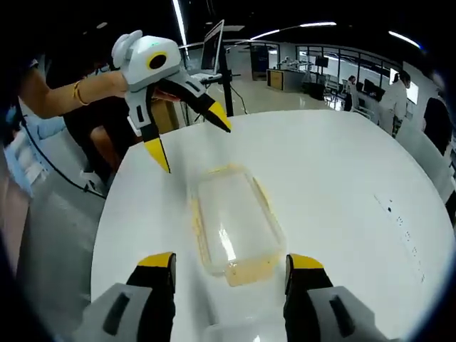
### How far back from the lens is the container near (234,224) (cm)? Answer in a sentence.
The depth of the container near (234,224) is 21 cm.

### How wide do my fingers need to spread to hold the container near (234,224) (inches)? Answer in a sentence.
The container near (234,224) is approximately 4 in in width.

